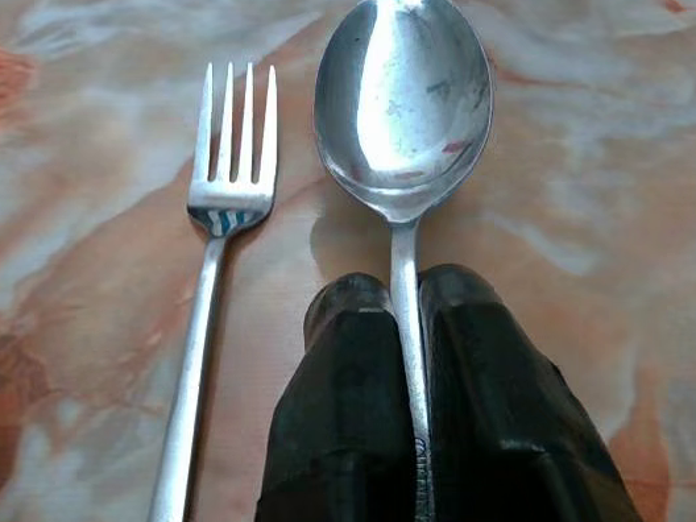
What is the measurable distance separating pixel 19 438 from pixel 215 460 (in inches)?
1.65

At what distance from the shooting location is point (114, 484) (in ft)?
0.337

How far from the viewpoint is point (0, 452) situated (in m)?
0.105

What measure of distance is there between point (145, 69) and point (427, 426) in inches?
6.16

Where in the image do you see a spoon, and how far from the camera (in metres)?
[404,90], 0.125 metres

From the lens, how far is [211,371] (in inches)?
4.64

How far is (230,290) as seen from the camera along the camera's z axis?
0.429ft

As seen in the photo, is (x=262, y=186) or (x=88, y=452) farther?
(x=262, y=186)

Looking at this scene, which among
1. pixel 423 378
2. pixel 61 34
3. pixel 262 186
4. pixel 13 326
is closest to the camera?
pixel 423 378

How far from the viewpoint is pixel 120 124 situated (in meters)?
0.165

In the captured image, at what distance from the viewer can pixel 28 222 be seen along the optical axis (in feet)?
0.460

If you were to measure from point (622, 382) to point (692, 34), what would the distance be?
164 millimetres

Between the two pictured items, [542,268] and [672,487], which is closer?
[672,487]

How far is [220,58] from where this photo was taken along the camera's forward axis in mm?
187

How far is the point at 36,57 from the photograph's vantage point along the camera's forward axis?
18.3 centimetres

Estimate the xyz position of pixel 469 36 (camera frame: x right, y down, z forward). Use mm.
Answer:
(28, -52, 127)

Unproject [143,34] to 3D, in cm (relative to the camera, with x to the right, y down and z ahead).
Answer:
(-7.5, -8.3, 19.4)

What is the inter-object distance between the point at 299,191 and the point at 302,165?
1.1 centimetres
